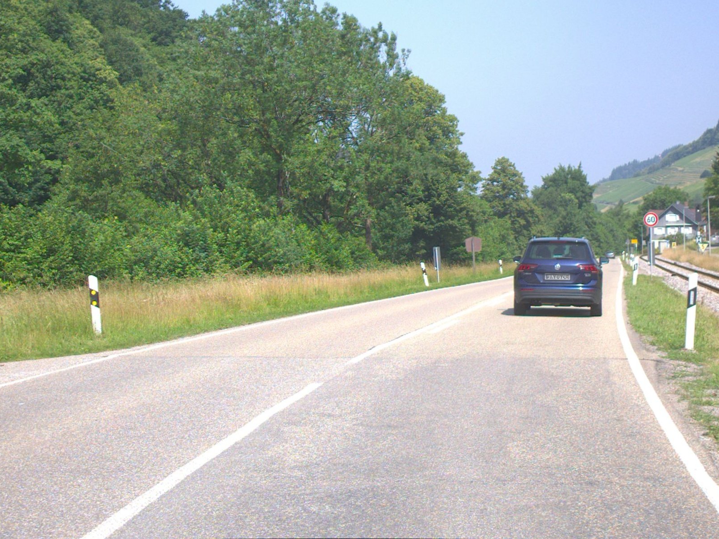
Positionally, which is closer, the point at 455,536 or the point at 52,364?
the point at 455,536

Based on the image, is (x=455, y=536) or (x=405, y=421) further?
(x=405, y=421)

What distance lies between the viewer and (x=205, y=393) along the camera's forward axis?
16329 mm

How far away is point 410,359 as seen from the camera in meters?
20.8

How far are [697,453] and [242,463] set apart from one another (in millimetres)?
3412

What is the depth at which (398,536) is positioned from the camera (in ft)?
27.9

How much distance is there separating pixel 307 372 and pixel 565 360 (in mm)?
3641

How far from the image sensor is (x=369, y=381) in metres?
17.7

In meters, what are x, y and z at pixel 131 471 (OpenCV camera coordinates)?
(-1.60, 1.40, 10.75)

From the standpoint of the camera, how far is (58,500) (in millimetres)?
9491

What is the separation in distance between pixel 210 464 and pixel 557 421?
12.6 ft

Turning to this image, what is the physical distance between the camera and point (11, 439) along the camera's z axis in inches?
497

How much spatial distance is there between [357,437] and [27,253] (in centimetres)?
4754

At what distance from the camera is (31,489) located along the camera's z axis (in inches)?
394

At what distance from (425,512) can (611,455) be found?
282cm

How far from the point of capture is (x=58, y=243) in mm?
59386

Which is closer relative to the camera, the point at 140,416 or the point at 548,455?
the point at 548,455

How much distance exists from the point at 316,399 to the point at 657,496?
20.7 ft

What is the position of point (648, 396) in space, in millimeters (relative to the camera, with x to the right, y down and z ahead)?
(2925, 1281, 15631)

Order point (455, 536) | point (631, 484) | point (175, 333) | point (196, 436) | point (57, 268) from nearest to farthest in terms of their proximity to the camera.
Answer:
point (455, 536)
point (631, 484)
point (196, 436)
point (175, 333)
point (57, 268)

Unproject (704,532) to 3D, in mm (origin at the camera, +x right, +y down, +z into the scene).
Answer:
(1906, 1445, 8545)

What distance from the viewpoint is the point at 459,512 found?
911cm

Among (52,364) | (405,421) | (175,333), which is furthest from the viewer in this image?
(175,333)
